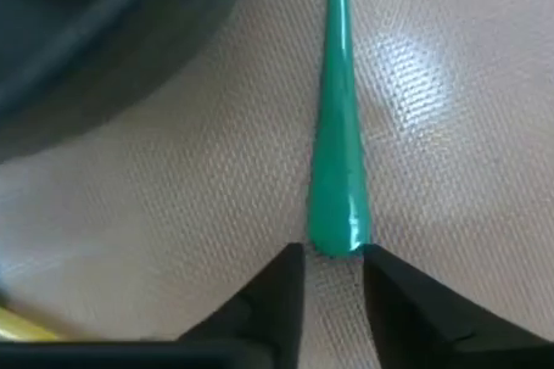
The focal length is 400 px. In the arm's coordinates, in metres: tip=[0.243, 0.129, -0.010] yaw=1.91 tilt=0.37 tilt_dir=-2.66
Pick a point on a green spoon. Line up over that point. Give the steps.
Green spoon: pixel (337, 227)
Spot straight below the gripper: (335, 258)
Gap right in the picture ≈ 0.001 m
Gap up in the picture ≈ 0.009 m
Picture right, in the arm's axes = (cos(yaw), sin(yaw)) = (cos(1.91), sin(1.91)) = (-0.333, 0.943)
Picture up, in the arm's axes = (-sin(yaw), cos(yaw)) = (-0.943, -0.333)
Move = gap right * picture right + gap up * picture up = 0.001 * (-0.333, 0.943) + 0.009 * (-0.943, -0.333) = (-0.009, -0.002) m
Goal = tip + move = (0.243, 0.129) + (-0.009, -0.002) = (0.234, 0.127) m
Length of the move = sqrt((-0.009)^2 + (-0.002)^2) = 0.009 m
Lined up to begin with (within 0.02 m)? 0.009 < 0.02, so yes
